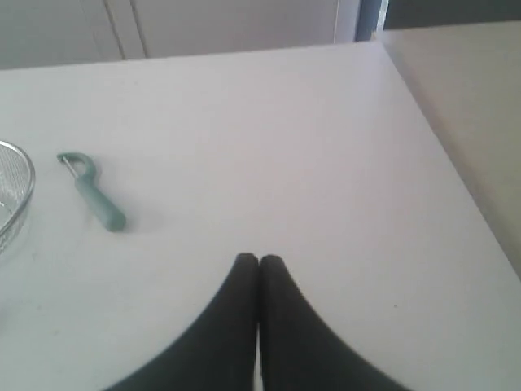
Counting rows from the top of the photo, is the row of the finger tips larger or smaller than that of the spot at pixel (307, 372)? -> smaller
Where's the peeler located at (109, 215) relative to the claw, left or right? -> left
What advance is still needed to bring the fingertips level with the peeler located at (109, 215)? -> approximately 30.2 cm
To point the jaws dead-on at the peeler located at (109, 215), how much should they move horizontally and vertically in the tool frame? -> left 16.1 cm / down 12.1 cm
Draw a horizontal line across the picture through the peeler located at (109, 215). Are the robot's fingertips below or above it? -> below
